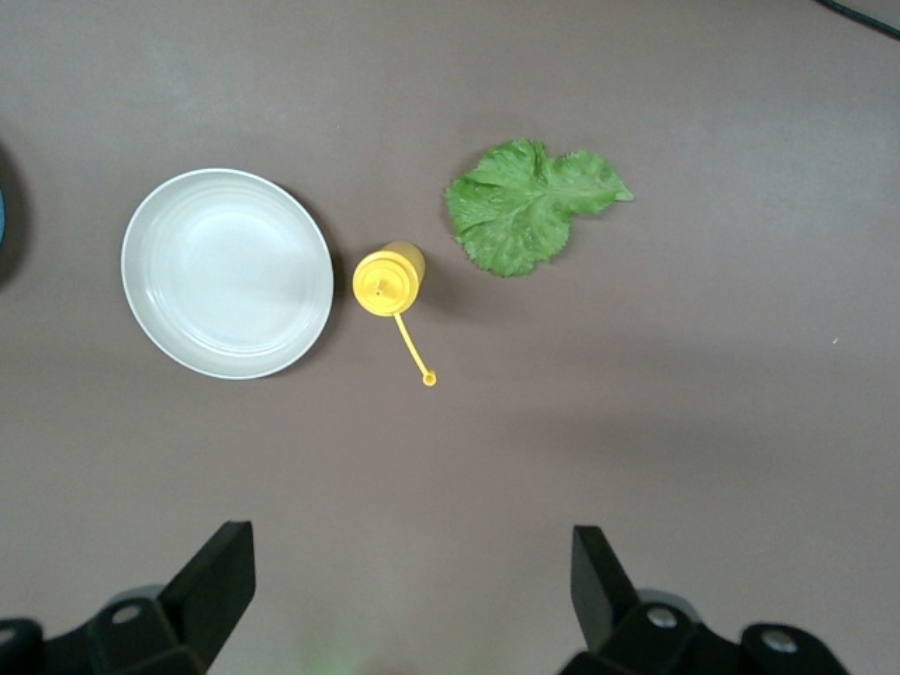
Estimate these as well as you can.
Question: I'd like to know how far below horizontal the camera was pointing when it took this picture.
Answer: About 76°

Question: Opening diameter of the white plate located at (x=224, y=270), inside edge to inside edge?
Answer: About 18.5 cm

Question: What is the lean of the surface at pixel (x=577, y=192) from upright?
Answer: About 73°

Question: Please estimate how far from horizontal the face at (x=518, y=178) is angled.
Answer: About 19°

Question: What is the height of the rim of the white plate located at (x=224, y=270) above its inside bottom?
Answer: About 1.9 cm

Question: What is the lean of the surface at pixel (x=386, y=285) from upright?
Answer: About 86°

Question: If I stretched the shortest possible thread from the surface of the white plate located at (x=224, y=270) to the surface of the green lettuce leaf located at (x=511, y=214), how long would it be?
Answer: About 11.7 cm

